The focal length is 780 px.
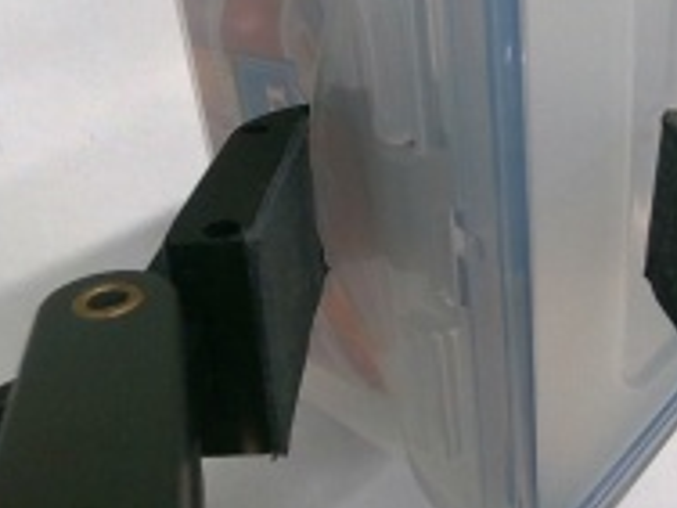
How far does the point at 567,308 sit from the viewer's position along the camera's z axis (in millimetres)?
113

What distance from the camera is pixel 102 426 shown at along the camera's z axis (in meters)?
0.06

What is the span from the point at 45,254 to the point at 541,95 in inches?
4.65

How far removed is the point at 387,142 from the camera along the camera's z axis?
0.10 m

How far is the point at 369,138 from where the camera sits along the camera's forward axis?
0.341ft

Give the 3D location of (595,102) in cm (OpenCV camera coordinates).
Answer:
(3.7, -2.2, 10.7)

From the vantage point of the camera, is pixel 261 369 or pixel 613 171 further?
pixel 613 171

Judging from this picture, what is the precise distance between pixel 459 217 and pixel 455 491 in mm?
50

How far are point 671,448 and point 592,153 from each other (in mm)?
123

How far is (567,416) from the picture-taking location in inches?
4.71

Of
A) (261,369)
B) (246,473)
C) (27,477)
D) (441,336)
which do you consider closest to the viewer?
(27,477)

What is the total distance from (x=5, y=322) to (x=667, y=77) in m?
0.14

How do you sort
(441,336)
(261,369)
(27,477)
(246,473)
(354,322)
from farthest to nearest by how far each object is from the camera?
(246,473) → (354,322) → (441,336) → (261,369) → (27,477)

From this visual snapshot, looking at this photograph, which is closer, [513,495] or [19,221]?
[513,495]

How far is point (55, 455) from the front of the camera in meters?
0.06

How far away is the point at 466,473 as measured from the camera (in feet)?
0.39

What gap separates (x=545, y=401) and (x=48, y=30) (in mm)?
155

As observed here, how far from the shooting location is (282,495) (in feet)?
0.53

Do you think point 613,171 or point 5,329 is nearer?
point 613,171

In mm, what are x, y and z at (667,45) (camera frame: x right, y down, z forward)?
(56, -35, 123)

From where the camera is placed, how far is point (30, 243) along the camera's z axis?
17.3 cm

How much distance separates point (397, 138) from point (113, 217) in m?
0.10

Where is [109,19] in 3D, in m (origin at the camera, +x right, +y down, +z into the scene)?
(-0.059, -0.062, 0.209)
